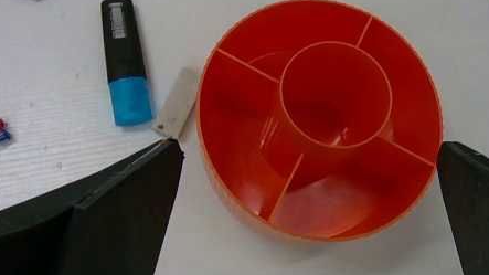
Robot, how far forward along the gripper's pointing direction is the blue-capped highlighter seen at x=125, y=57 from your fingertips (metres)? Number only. 0.145
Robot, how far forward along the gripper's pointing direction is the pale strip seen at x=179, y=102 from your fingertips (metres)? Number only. 0.121
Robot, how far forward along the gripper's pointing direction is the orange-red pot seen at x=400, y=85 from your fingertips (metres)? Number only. 0.115
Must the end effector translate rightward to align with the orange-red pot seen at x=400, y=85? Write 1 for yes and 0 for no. 1
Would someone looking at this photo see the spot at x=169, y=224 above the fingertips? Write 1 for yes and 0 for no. 0
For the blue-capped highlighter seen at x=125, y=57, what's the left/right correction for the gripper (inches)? left: 5.3
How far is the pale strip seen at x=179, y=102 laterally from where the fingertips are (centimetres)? left: 9.5
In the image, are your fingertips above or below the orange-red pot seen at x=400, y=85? below
